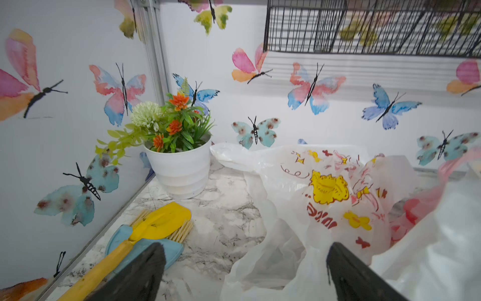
To tow the yellow brush near (x=154, y=225) further from the centre of the photo, which side of it should the rope be tied to, right or left?
A) right B) left
Answer: B)
After exchanging the two side halves of this picture, would the left half contain the yellow brush near (x=154, y=225)?
A) no B) yes
Answer: A)
If the gripper visits the blue dustpan near (x=172, y=248) and then comes home, is the outward part of the trip rightward as seen from the wrist camera?
A) no B) yes
Answer: A)
